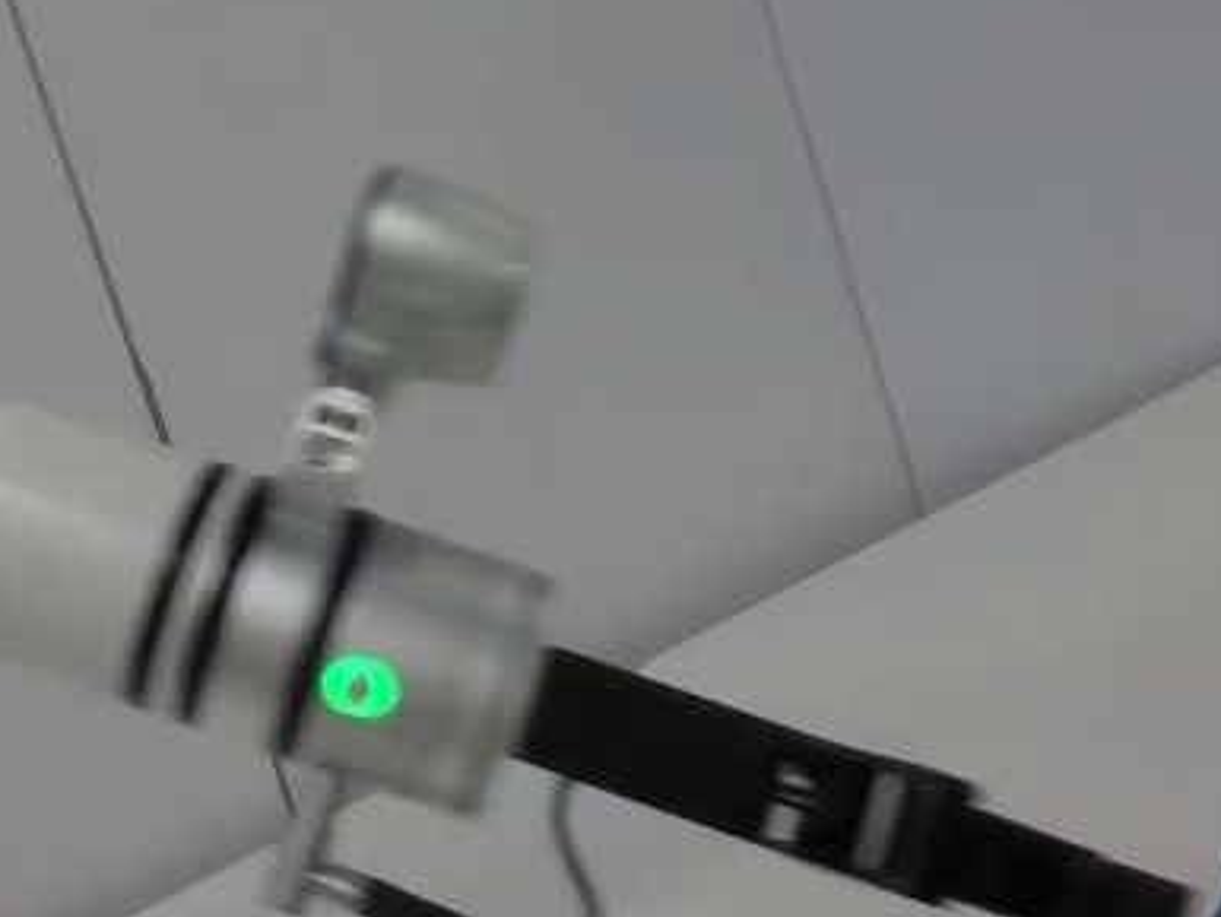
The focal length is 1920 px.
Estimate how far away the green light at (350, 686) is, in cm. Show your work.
True span ≈ 1.9 cm
Edge pixels: (318, 686), (398, 686)
Span in pixels = 398 - 318 = 80 px
Distance = focal length × true span / span in pixels = 1920 × 1.9 / 80 = 45.6 cm
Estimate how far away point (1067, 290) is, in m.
1.103
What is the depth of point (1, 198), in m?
0.875
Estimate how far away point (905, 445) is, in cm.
106.5
